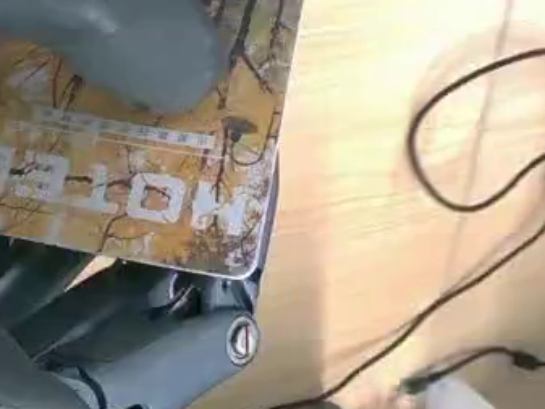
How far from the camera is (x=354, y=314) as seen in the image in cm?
52.5

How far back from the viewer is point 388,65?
433mm

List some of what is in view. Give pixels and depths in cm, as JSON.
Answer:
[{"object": "hotel key card", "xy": [141, 165], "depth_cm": 11.7}]

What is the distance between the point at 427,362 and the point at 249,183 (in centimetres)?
53.1

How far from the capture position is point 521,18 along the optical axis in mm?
480

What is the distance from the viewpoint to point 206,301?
131mm

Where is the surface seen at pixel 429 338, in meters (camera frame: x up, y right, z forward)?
(-0.111, 0.128, 0.596)

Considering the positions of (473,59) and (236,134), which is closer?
(236,134)

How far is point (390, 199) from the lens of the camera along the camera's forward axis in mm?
490

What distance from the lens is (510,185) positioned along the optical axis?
559 millimetres

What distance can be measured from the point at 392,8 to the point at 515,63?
126mm

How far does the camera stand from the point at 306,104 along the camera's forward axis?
0.411 metres

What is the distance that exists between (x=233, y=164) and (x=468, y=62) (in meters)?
0.388

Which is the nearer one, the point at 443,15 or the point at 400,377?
the point at 443,15

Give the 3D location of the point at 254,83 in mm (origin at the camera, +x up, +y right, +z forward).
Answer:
(21, -3, 119)

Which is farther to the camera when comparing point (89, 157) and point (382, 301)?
point (382, 301)

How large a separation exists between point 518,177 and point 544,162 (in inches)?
1.13

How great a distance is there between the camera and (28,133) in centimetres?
11.8
